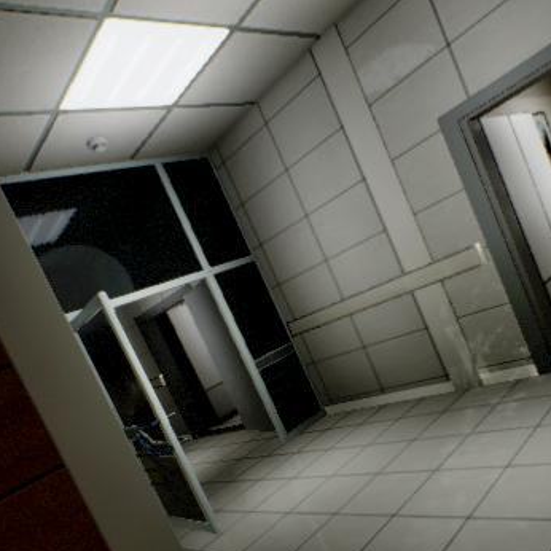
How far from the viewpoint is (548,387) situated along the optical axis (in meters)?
3.54

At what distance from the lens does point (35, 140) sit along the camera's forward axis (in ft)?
14.2

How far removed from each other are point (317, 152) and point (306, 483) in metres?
3.02

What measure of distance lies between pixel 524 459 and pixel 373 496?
97 centimetres

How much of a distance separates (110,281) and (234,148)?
1981 mm

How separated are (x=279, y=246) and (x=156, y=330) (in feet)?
11.7

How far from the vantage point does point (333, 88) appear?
4682 mm

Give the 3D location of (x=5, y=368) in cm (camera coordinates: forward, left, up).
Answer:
(233, 118, -43)

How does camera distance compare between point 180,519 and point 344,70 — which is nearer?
point 180,519

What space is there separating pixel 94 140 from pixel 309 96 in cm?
190

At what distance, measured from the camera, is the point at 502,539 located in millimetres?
2040

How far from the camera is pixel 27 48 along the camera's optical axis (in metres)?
3.32

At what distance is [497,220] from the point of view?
3905mm

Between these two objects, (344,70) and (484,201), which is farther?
(344,70)

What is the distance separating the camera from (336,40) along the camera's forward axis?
4.55m

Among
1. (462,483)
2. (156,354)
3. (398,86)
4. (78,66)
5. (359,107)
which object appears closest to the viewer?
(462,483)

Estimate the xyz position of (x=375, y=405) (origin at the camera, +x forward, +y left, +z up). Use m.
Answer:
(5.26, -1.08, -1.41)

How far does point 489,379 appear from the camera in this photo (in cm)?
424

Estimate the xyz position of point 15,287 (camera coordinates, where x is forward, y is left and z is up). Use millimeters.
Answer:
(2455, 1164, -79)

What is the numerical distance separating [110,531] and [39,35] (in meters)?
2.73

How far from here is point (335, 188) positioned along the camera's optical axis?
496 centimetres

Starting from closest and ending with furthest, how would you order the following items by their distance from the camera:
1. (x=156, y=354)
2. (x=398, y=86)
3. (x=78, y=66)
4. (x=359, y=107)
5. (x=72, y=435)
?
(x=72, y=435), (x=78, y=66), (x=398, y=86), (x=359, y=107), (x=156, y=354)

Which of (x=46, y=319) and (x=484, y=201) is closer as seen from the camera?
(x=46, y=319)
